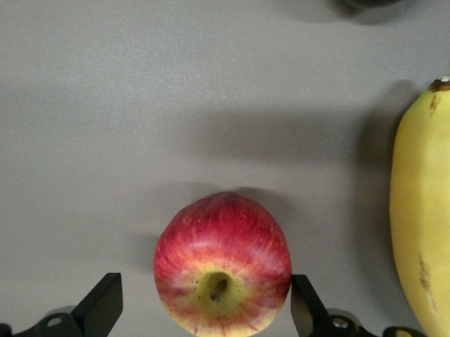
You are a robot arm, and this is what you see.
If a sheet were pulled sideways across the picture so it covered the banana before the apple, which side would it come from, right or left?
right
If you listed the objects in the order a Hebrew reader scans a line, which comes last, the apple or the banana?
the apple
